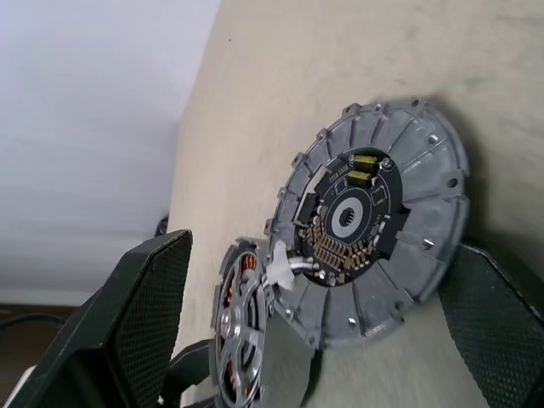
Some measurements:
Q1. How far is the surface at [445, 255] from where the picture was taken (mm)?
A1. The surface at [445, 255] has a depth from the camera of 83 millimetres.

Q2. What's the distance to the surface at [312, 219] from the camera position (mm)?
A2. Measured from the camera, the surface at [312, 219] is 141 millimetres away.

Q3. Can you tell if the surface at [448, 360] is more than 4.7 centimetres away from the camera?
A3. Yes.

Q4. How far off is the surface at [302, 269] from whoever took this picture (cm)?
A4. The surface at [302, 269] is at a depth of 13.3 centimetres.

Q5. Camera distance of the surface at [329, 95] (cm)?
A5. The range from the camera to the surface at [329, 95] is 18.6 centimetres.

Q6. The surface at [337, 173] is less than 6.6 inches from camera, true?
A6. Yes.

